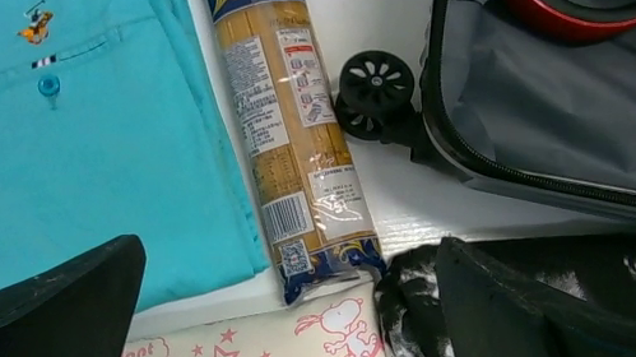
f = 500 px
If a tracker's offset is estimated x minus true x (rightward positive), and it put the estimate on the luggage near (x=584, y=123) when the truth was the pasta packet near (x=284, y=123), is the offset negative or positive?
Positive.
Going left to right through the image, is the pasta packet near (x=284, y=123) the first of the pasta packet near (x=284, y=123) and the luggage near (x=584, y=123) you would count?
Yes.
